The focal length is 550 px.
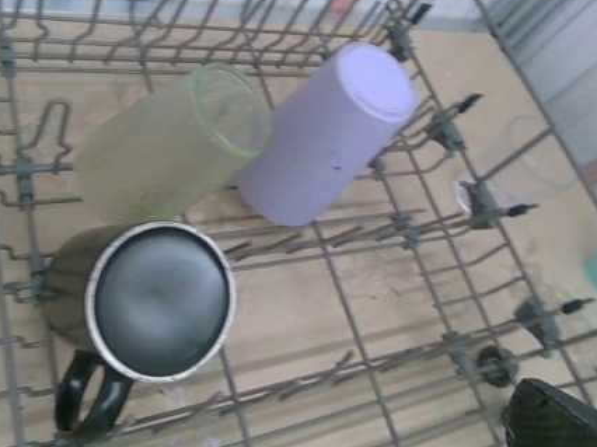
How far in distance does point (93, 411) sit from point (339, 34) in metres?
0.484

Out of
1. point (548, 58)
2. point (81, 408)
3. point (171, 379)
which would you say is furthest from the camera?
point (548, 58)

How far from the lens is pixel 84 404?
33.6 cm

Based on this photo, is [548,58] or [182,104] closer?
[182,104]

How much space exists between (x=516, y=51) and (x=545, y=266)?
398 millimetres

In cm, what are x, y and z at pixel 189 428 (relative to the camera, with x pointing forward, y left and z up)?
(36.2, 7.3, -13.8)

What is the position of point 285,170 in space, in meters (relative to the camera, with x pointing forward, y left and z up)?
(0.384, 0.010, 0.037)

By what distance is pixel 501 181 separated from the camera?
547 millimetres

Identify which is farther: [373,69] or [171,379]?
[373,69]

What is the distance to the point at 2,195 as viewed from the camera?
0.344 metres

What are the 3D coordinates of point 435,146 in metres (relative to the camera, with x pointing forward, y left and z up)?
(0.628, -0.150, 0.086)

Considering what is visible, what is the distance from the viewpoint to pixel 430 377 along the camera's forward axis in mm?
472

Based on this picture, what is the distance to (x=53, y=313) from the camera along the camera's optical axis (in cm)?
29.3

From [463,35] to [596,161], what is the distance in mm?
249

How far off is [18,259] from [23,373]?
0.076m

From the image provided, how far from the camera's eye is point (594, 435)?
78 millimetres

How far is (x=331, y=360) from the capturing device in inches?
17.22

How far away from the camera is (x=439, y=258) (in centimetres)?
54.5

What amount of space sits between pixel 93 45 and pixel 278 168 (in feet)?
0.711

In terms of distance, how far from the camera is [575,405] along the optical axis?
0.085 m

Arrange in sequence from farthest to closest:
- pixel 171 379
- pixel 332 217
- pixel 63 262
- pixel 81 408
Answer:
1. pixel 332 217
2. pixel 81 408
3. pixel 63 262
4. pixel 171 379

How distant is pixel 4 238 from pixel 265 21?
384mm
